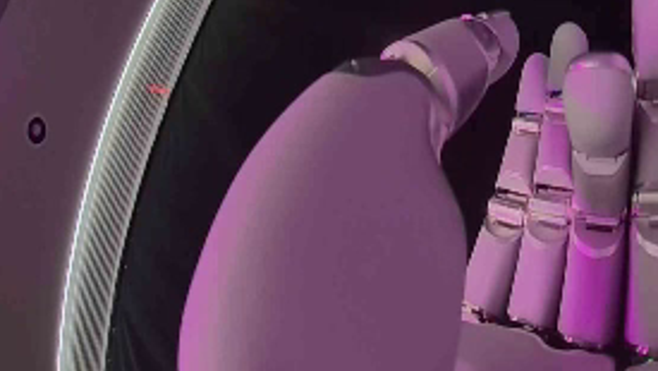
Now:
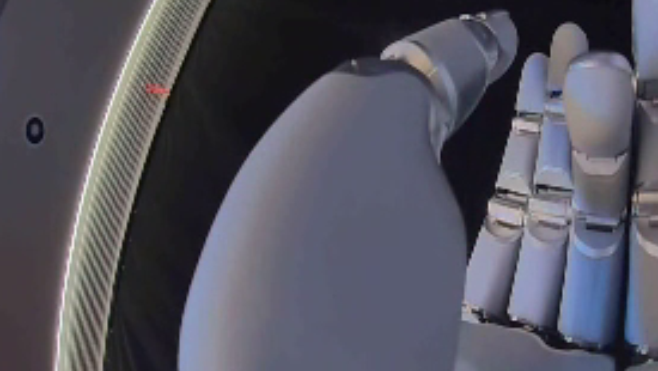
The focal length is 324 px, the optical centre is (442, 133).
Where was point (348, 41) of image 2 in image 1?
[348, 41]
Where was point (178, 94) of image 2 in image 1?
[179, 94]
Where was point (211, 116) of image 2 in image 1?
[212, 116]
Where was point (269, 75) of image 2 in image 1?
[270, 75]
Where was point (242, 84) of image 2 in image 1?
[243, 85]
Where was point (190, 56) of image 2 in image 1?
[191, 56]
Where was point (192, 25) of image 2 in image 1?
[193, 25]
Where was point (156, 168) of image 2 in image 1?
[158, 168]
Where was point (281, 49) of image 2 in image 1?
[282, 49]
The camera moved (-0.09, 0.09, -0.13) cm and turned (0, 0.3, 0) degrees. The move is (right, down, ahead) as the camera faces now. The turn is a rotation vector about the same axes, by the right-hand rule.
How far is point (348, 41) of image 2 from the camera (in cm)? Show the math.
Same point in image 1: (348, 41)
Lens distortion: too large to triangulate
Estimated depth ≈ 90.0 cm
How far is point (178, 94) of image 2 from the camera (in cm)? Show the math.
Same point in image 1: (179, 94)
Lens distortion: too large to triangulate
Estimated depth ≈ 112.0 cm
